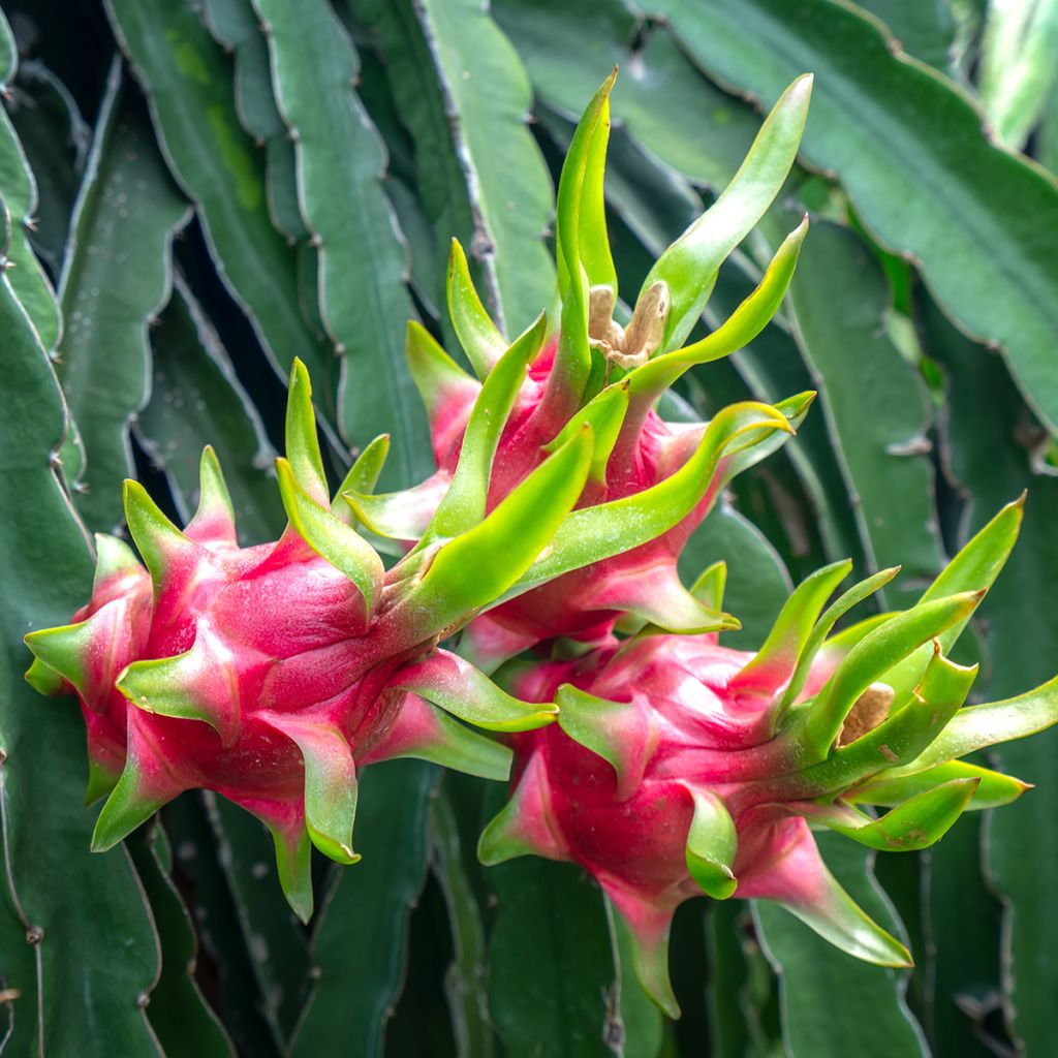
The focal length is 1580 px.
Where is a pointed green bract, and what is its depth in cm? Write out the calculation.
Location: (570, 245)
Opposite edges: (567, 409), (615, 70)
Span in the image = √((615 − 567)² + (409 − 70)²) = 342 px
Physical span ≈ 9.7 cm
Depth = focal length × physical span ÷ span in the image = 1580 × 9.7 ÷ 342 = 44.8 cm
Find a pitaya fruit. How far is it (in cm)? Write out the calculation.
Location: (298, 643)
Opposite edges: (90, 744), (589, 469)
Span in the image = √((589 − 90)² + (744 − 469)²) = 570 px
Physical span ≈ 15.8 cm
Depth = focal length × physical span ÷ span in the image = 1580 × 15.8 ÷ 570 = 43.8 cm
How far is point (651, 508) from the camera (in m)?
0.43
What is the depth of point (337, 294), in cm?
65.7
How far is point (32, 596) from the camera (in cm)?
50.1
